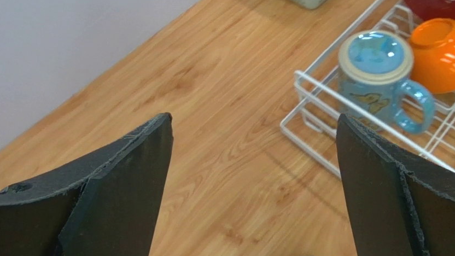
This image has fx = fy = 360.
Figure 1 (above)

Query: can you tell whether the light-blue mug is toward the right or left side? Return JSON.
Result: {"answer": "right"}
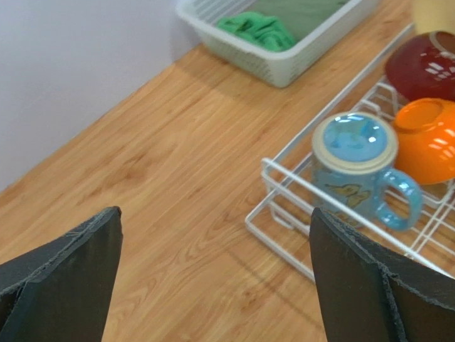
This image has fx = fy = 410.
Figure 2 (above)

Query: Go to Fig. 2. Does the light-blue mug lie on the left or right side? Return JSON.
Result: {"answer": "right"}
